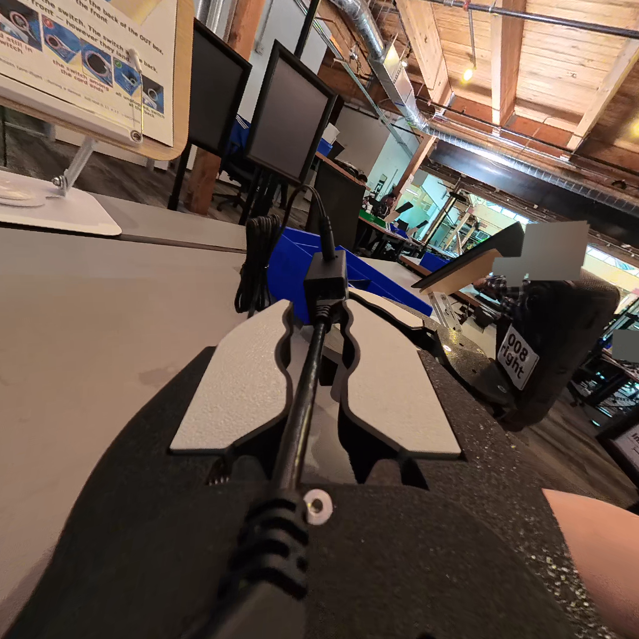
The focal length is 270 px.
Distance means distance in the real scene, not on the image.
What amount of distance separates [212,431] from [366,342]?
0.188 feet

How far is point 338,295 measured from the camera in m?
0.156

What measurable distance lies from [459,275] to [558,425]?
3087 millimetres

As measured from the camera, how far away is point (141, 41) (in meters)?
0.318

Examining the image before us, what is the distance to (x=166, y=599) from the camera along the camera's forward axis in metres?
0.039

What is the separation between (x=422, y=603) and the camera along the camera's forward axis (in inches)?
1.54

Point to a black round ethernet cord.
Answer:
[304,397]

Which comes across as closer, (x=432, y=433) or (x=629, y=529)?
(x=432, y=433)

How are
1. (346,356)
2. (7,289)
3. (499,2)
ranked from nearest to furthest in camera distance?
(346,356)
(7,289)
(499,2)

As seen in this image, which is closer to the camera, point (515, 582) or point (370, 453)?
point (515, 582)

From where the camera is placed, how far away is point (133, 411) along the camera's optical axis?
0.199 metres

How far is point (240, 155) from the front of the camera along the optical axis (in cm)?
330.5

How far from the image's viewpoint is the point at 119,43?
0.993ft

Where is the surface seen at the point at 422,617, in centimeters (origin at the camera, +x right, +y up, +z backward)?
(1.5, -4.2, -3.8)

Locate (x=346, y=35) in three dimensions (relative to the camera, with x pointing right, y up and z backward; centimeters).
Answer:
(47.2, 489.1, -461.1)

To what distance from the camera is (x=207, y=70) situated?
33.81 inches

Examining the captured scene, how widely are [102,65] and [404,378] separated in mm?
452

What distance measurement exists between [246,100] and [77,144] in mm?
2561
